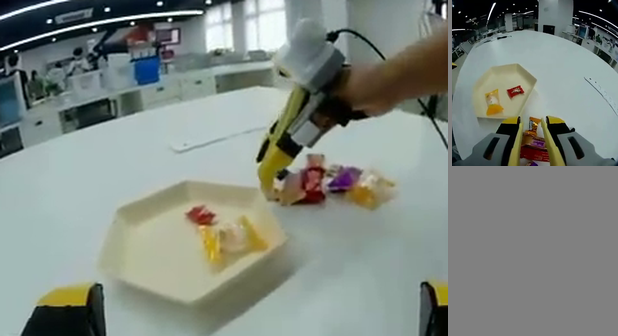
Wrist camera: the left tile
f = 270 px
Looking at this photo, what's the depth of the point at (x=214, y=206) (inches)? Close to 15.1 in.
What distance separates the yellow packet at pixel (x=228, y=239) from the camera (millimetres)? Roughly 283 mm.
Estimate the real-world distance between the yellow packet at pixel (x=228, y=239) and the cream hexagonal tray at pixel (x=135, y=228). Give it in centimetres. Looks like 14.3 cm.
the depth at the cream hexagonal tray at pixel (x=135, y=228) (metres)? 0.351 m, roughly.
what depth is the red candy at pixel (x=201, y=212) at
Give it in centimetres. Looks like 35.2 cm.
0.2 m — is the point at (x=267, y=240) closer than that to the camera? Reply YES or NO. NO
